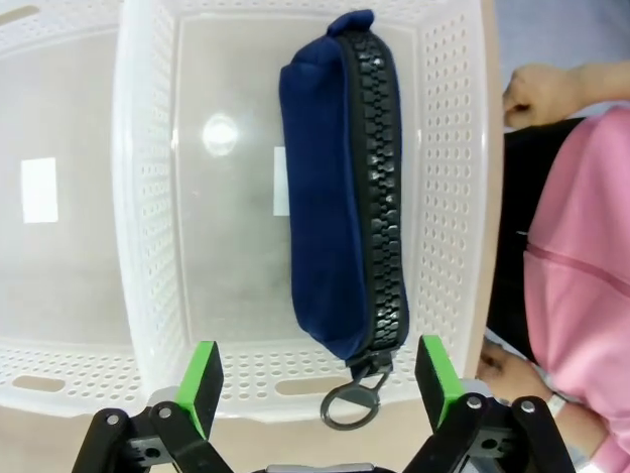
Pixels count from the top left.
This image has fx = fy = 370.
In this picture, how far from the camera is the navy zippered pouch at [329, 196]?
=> Roughly 216 millimetres.
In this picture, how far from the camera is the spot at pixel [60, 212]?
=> Roughly 238 millimetres.
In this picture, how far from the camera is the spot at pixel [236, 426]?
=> Roughly 299 millimetres.
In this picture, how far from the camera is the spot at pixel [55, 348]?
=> Roughly 252 millimetres.
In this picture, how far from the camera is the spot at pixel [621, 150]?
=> Roughly 263 millimetres.
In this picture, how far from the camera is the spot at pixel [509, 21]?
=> Roughly 1194 millimetres.
